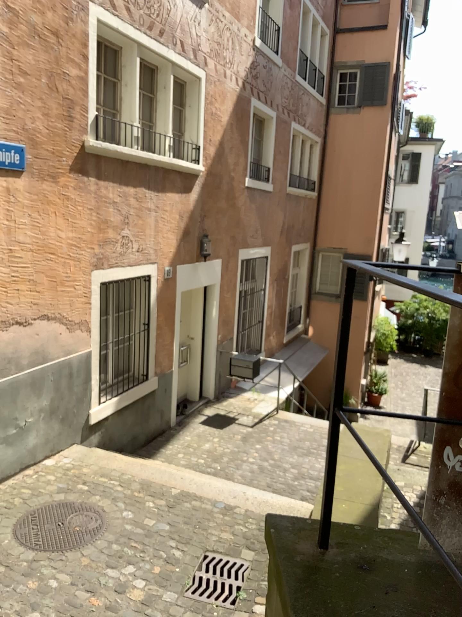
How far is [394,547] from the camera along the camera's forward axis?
165 centimetres

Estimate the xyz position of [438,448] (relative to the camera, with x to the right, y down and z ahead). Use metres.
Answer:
(0.64, 0.44, 1.59)

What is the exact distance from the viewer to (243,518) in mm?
4398

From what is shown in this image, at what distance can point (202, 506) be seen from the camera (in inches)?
179

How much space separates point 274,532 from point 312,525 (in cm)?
14

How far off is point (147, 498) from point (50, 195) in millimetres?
2929

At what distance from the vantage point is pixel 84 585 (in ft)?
11.3

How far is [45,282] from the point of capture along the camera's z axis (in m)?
4.90

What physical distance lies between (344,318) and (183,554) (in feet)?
10.0

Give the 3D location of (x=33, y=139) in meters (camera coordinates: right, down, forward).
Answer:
(-1.75, -1.47, 4.53)

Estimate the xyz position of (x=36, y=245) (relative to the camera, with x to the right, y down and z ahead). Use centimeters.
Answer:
(-180, -56, 474)

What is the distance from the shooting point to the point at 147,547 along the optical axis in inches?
156

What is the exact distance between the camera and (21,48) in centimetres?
425

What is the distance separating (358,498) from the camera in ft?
13.3

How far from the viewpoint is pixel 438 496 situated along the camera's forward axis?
1621 mm
